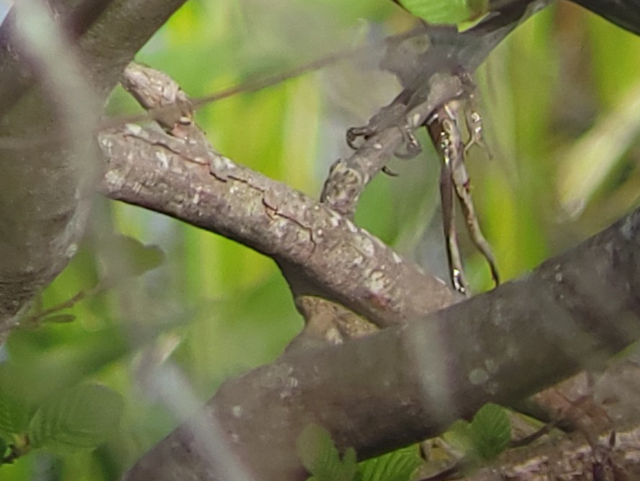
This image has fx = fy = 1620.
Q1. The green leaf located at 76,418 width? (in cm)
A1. 2.0 cm.

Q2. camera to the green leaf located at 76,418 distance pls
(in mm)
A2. 532 mm.

